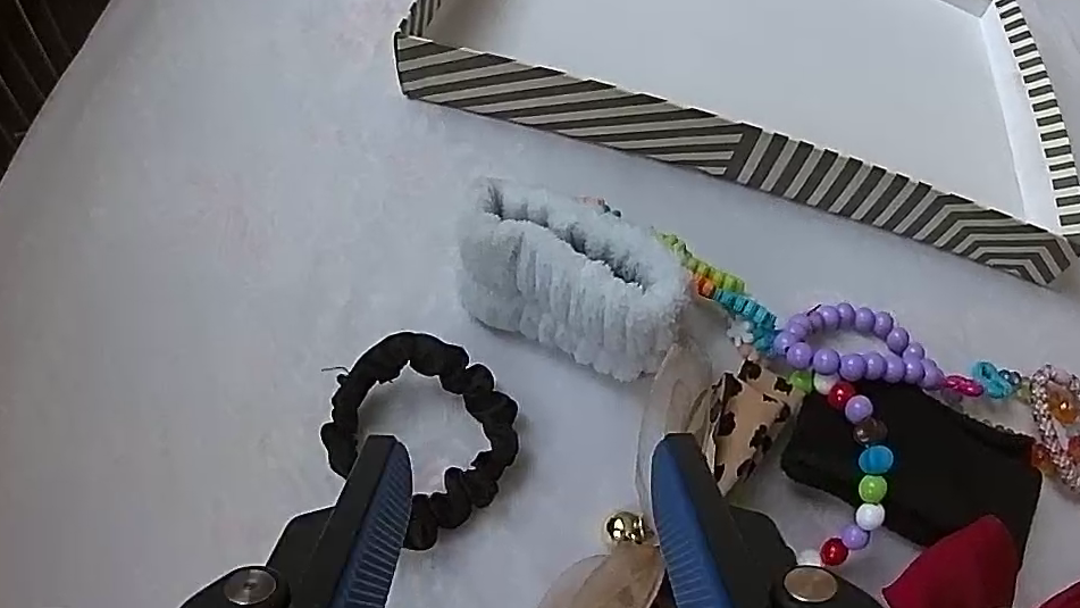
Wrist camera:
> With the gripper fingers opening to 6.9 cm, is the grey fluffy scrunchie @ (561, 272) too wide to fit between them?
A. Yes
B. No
B
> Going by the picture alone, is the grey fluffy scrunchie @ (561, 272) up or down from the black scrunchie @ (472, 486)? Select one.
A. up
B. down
A
